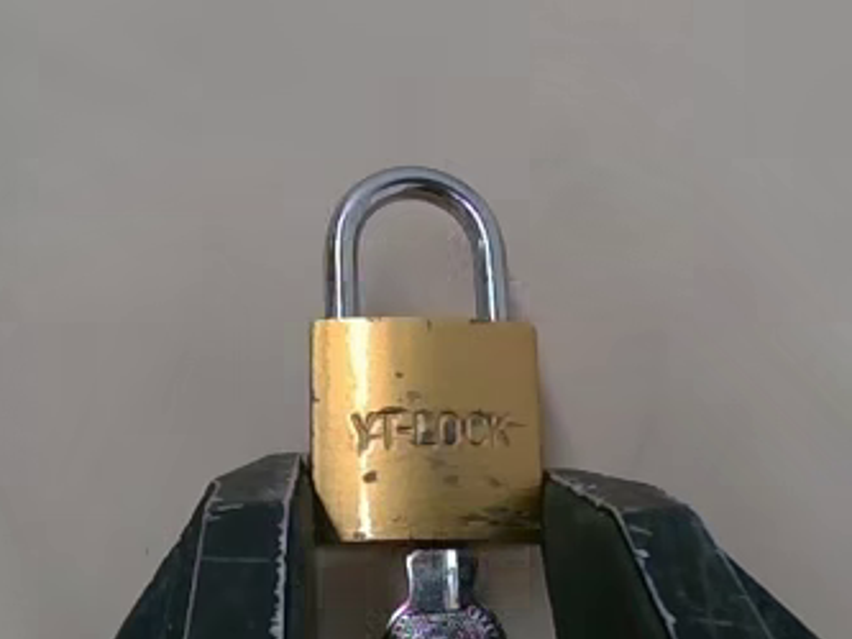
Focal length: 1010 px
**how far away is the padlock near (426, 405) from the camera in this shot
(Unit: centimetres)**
approximately 10.3 centimetres

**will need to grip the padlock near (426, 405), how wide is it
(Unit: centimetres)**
approximately 2.3 centimetres

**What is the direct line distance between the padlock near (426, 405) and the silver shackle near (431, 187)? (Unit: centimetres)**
approximately 2.6 centimetres

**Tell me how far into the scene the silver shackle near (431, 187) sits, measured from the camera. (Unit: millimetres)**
approximately 112 millimetres

